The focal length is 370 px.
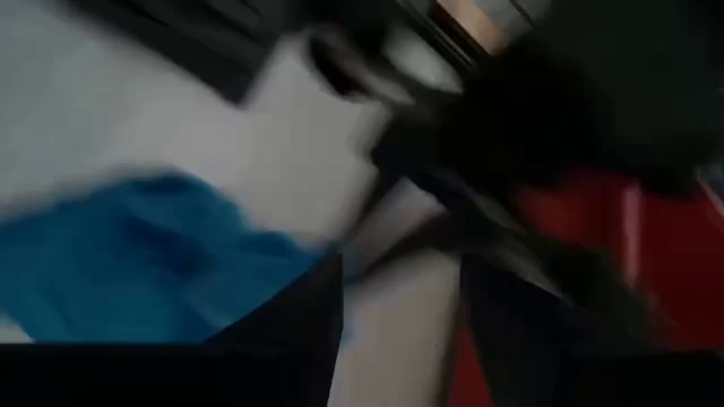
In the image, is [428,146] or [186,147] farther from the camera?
[186,147]

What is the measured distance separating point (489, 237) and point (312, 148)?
32.9 centimetres

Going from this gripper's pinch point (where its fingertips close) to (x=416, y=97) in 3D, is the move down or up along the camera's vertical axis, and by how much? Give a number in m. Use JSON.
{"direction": "up", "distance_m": 0.062}

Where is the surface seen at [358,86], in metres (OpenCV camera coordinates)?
(-0.002, -0.053, 0.164)

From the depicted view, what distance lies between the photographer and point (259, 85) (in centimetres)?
42.5

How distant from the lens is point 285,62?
0.449m

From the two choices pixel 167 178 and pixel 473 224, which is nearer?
pixel 473 224

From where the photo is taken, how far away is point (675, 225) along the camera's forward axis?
57.3 centimetres

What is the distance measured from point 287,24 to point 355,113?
0.447ft

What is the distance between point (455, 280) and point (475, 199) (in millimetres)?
414

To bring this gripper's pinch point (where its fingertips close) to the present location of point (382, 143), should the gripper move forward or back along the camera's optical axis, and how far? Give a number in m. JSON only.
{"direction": "forward", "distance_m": 0.037}

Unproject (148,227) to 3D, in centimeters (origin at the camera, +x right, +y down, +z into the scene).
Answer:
(-19.5, 2.1, 33.2)

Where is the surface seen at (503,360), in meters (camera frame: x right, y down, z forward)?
(0.030, 0.033, 0.079)

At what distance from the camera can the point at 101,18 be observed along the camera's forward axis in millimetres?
339

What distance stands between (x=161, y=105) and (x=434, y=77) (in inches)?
16.27

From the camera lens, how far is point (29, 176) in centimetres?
29.8

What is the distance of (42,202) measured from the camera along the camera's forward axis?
29.9cm

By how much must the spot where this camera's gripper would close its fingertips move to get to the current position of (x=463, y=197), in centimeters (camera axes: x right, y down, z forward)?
(2.9, -2.2, 3.7)

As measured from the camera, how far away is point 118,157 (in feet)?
1.097

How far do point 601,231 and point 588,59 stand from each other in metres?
0.324

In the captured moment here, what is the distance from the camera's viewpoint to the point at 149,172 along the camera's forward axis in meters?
0.347

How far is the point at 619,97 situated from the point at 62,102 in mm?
404

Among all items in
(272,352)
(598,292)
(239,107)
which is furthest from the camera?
(239,107)

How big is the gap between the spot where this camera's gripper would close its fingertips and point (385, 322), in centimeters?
37.4

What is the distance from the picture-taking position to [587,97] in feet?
0.359

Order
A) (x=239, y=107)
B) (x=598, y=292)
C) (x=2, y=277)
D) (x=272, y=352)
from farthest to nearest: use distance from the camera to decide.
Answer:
(x=239, y=107)
(x=2, y=277)
(x=598, y=292)
(x=272, y=352)

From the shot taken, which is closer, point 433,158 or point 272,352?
point 272,352
